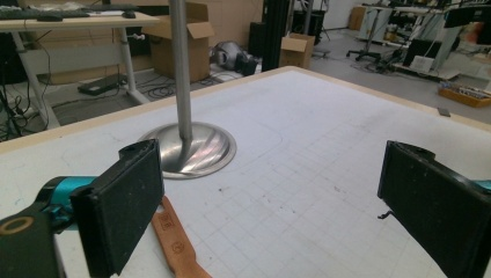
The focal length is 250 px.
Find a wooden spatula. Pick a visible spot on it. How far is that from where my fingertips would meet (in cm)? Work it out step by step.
Where the fingertips would meet: pixel (267, 155), depth ~ 11.4 cm
Wooden spatula: pixel (180, 253), depth ~ 22.4 cm
Forward = object depth - fingertip depth = 22.4 - 11.4 = 11.0 cm
Right of the fingertips ~ -6.8 cm
Down from the fingertips ~ 9.4 cm
Total distance = sqrt(forward**2 + right**2 + down**2) = sqrt(11.0**2 + (-6.8)**2 + 9.4**2) = 16.0 cm
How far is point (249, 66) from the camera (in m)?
2.565
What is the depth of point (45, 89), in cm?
203.6
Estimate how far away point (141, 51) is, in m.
2.527
